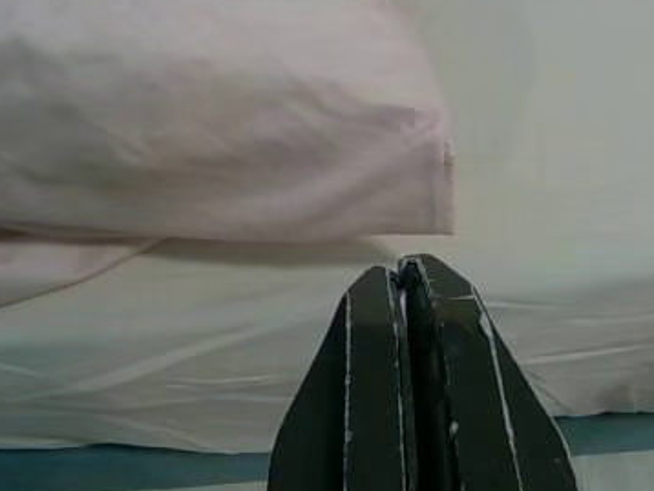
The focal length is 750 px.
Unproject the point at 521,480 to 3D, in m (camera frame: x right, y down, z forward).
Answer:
(0.018, 0.021, 0.068)

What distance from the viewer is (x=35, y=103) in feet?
0.997

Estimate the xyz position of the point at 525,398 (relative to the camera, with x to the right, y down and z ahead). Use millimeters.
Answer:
(20, 15, 74)

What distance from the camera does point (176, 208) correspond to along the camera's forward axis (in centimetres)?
34.9

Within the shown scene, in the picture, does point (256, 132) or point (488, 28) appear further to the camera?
point (488, 28)

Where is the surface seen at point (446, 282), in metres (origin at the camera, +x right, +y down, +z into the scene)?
(0.014, 0.004, 0.088)

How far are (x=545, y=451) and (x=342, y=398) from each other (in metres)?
0.021

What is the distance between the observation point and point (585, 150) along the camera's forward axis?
15.94 inches

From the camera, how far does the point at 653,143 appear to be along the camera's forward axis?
40.7cm

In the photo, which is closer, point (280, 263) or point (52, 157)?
point (52, 157)

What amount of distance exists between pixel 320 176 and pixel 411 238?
7.6 centimetres

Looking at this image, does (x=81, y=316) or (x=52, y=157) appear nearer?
(x=52, y=157)

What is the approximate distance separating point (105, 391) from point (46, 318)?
0.195ft

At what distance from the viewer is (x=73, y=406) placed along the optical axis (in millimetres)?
436

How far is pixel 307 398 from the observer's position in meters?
0.080

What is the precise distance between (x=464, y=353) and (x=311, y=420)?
1.8 cm

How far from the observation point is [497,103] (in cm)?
41.7

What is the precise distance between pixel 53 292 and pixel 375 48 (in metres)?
0.211

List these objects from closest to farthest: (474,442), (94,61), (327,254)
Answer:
(474,442), (94,61), (327,254)

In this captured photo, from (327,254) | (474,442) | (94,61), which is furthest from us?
(327,254)

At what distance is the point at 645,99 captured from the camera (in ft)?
1.373

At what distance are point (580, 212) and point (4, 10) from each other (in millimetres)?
295

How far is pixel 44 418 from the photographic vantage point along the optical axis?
0.459 metres
